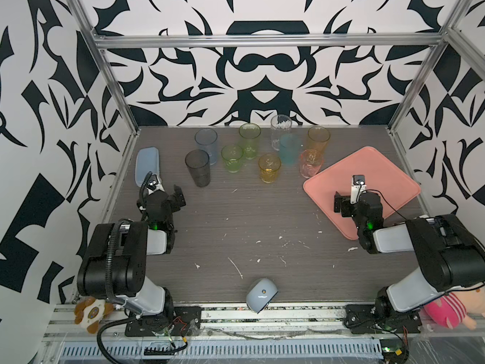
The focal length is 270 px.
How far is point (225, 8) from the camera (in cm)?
88.4
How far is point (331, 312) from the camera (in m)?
0.774
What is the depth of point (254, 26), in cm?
94.8
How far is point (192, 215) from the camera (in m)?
0.963
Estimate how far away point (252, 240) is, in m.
0.903
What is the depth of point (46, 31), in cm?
76.0
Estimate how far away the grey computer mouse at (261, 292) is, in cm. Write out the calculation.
True size ≈ 9.5 cm
Endpoints: (248, 305), (274, 279)
Size in pixels = √((274 − 248)² + (305 − 279)²) = 37 px
Distance from the camera = focal length × true size ÷ size in pixels = 270 × 9.5 ÷ 37 = 69.3 cm
